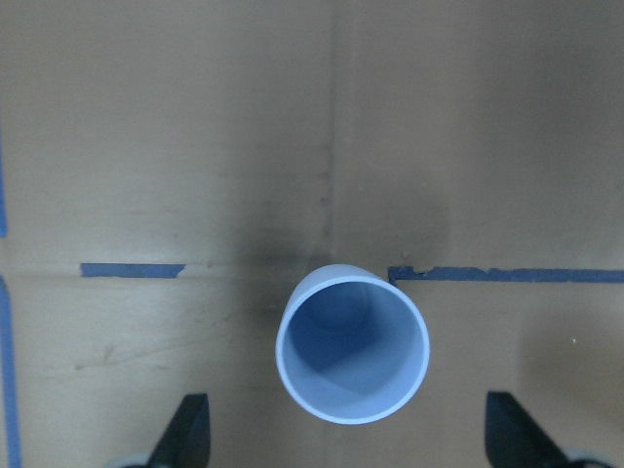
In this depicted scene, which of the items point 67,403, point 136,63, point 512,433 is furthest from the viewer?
point 67,403

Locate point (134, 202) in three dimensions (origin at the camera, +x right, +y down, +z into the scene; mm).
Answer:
(-129, -22, 319)

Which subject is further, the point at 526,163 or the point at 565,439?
the point at 565,439

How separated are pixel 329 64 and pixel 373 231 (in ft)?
0.40

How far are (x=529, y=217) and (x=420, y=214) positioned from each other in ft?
0.27

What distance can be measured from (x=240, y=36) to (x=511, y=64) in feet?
0.62

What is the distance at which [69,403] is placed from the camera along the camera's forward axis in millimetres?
334

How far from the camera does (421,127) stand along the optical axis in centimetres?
32.1

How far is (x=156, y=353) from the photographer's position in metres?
0.33

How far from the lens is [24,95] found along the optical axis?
1.010 feet

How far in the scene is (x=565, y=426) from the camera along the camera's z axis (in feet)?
1.15

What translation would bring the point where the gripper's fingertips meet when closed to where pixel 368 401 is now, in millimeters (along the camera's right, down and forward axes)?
(17, 35, 89)

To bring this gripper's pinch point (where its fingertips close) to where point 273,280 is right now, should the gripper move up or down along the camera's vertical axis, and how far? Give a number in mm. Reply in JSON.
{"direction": "up", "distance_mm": 24}

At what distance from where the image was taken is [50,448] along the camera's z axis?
0.34 metres

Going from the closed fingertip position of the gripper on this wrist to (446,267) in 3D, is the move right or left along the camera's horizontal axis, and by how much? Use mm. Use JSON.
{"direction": "right", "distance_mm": 84}

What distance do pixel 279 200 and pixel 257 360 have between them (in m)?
0.12

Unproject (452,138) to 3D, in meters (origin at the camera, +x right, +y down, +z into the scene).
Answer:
(0.098, -0.067, 0.322)

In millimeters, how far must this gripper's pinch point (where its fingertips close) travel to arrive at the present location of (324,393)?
99

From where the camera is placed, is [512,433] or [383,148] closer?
[512,433]

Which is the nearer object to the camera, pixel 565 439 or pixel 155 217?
pixel 155 217

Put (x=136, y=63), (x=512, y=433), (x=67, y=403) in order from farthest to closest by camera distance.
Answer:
(x=67, y=403)
(x=136, y=63)
(x=512, y=433)

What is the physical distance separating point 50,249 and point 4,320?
0.208 ft

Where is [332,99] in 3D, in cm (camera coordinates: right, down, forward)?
(1.2, -9.3, 31.6)

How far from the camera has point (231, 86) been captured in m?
0.31

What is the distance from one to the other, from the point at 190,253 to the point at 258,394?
0.384 feet

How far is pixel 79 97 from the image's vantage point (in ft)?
1.01

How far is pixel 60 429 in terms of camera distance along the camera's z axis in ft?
1.10
